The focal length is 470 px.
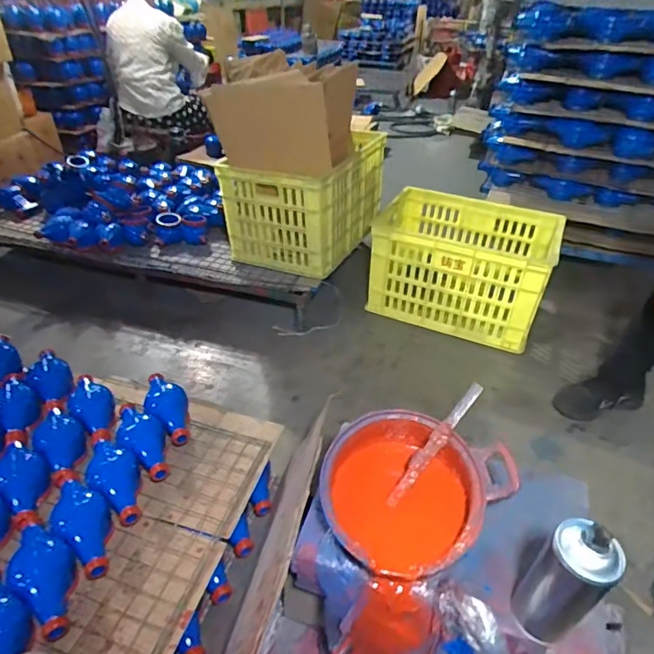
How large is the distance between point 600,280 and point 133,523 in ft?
5.572

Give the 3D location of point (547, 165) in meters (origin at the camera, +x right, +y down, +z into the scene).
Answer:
(0.757, -0.556, 1.602)

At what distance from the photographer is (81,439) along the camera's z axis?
0.915 metres

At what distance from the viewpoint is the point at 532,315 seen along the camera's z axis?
1335mm

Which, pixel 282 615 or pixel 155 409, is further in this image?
pixel 155 409

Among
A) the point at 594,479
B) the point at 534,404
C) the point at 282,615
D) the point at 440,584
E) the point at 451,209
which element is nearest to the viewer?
the point at 440,584

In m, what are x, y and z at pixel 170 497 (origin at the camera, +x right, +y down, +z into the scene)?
(-0.296, 0.321, 0.879)

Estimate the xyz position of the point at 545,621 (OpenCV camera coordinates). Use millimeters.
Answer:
(246, 331, 524)

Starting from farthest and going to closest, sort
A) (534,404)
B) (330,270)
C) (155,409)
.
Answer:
(330,270), (534,404), (155,409)

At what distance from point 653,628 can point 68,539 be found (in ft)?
3.292

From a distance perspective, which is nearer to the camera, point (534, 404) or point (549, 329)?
point (534, 404)

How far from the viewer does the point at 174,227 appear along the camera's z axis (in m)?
1.661

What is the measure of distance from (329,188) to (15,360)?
0.911 m

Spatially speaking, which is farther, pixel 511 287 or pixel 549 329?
pixel 549 329

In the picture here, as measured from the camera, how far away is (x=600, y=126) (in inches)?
57.91

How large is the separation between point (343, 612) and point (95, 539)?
1.507 feet

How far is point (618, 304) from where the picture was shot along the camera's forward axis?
5.542ft

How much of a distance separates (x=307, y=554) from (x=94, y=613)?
374 millimetres

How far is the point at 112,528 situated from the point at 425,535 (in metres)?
0.543

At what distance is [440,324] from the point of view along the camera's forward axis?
1471 mm

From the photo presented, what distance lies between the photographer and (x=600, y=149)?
1.499 meters

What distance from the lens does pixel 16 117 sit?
2246mm

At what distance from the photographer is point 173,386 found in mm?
994
